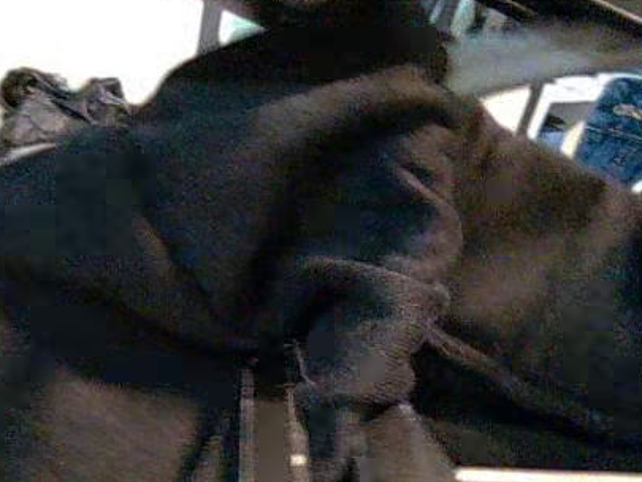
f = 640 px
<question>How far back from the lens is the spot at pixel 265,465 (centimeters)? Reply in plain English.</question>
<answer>The distance between the lens and the spot at pixel 265,465 is 6.9 cm.</answer>
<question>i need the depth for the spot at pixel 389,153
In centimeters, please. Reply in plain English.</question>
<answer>The estimated depth of the spot at pixel 389,153 from the camera is 10.3 cm.</answer>
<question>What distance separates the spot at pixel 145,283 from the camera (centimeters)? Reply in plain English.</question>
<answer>Looking through the camera, the spot at pixel 145,283 is about 9.9 cm away.</answer>
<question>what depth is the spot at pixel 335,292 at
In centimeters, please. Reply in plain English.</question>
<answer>From where the picture was taken, the spot at pixel 335,292 is about 9.4 cm away.</answer>
